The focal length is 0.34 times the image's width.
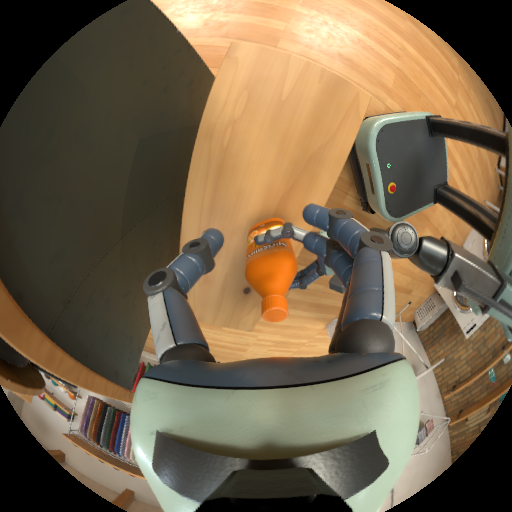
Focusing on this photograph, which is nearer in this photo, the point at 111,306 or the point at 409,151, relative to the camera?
the point at 111,306

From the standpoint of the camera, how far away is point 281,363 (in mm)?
34

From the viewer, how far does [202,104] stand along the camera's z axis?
0.420m

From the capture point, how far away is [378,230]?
0.227 meters

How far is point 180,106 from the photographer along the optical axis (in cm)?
30.5

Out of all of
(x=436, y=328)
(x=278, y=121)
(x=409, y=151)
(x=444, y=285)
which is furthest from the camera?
(x=436, y=328)

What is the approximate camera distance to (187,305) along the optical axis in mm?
73

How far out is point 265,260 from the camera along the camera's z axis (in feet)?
0.960

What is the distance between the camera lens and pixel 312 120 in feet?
0.898

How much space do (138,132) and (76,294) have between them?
312 millimetres

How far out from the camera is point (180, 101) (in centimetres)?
29.0

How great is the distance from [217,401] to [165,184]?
553 millimetres

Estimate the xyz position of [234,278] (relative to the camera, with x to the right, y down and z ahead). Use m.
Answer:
(-0.068, 0.071, 0.541)

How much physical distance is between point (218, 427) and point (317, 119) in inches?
16.97

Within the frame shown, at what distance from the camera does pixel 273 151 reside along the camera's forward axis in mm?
322

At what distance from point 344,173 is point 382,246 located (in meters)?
0.884

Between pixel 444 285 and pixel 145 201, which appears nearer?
pixel 444 285

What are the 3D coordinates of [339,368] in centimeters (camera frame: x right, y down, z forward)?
(1.8, 2.4, 2.9)

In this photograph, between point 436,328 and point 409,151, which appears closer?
point 409,151

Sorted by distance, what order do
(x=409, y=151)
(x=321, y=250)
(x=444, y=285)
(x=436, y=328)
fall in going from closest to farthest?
(x=321, y=250)
(x=444, y=285)
(x=409, y=151)
(x=436, y=328)

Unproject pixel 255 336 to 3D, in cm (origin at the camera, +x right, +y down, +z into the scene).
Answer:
(-0.5, 84.3, 167.4)

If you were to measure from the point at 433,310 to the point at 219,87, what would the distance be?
2.796m

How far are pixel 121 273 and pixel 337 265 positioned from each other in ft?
1.415
